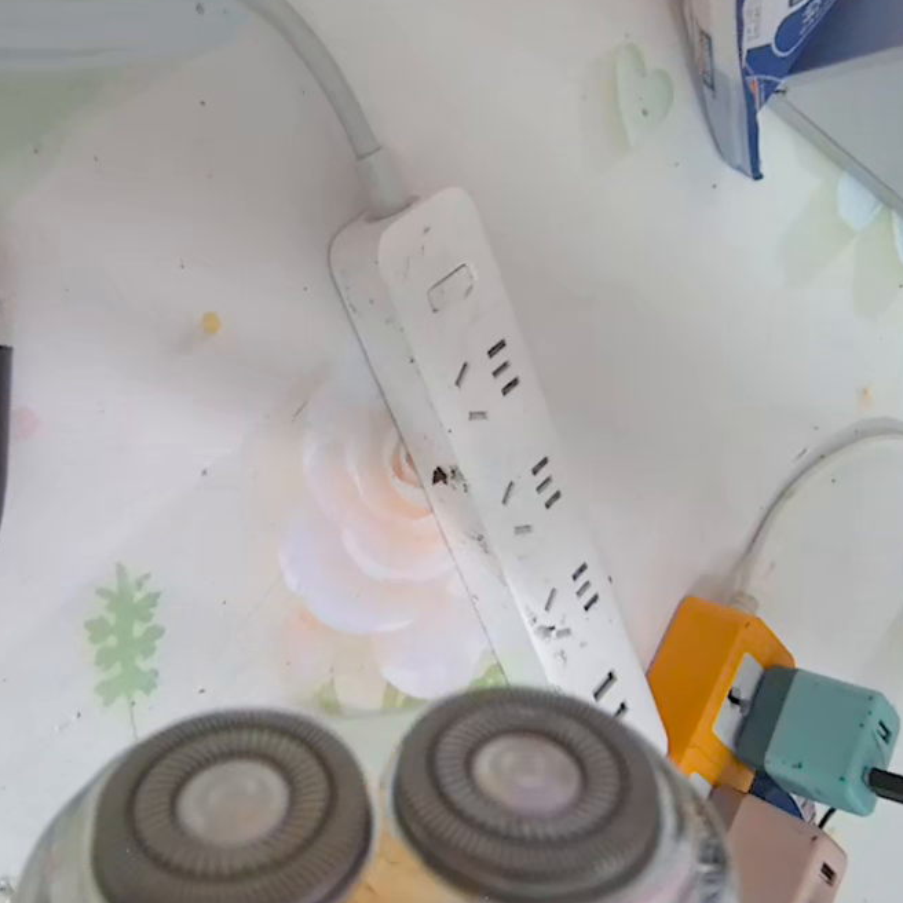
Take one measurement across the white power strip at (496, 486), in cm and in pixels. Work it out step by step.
Physical size ≈ 4.6 cm
Edge pixels: (434, 510), (564, 461)
Size in the image = sqrt((564 - 434)^2 + (510 - 461)^2) = 139 px
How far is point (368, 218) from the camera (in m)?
0.279
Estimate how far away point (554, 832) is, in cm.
7.0
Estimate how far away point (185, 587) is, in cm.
26.2
